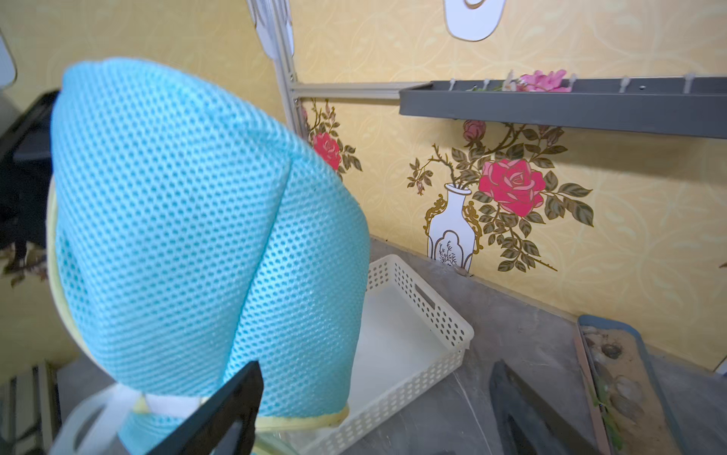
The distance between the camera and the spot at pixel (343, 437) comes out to 0.354 m.
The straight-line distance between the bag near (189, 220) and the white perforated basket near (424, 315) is 0.501 m.
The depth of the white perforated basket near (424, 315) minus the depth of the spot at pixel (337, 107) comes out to -0.185 m.
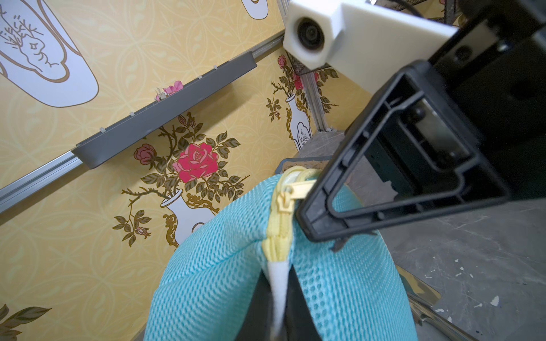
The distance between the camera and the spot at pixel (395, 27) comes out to 0.109 m.
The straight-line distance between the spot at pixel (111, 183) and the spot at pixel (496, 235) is 0.779 m.
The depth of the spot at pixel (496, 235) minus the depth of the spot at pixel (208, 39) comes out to -0.211 m.
